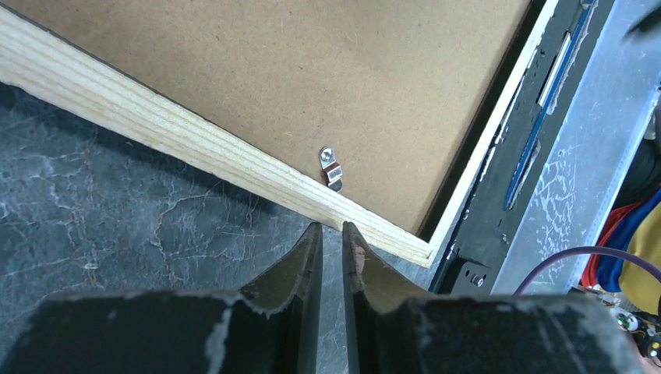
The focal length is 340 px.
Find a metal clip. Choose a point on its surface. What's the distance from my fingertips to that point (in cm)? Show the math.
Where the fingertips would meet: pixel (331, 230), depth ≈ 14.9 cm
Metal clip: pixel (331, 167), depth ≈ 15.3 cm
Ahead = object depth - fingertip depth = 15.3 - 14.9 = 0.4 cm
Right of the fingertips ≈ 0.0 cm
Down from the fingertips ≈ -2.8 cm
Straight-line distance = √(ahead² + right² + down²) = √(0.4² + 0.0² + (-2.8)²) = 2.8 cm
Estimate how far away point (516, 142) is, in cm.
29.6
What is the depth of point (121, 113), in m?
0.091
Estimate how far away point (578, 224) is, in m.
0.518
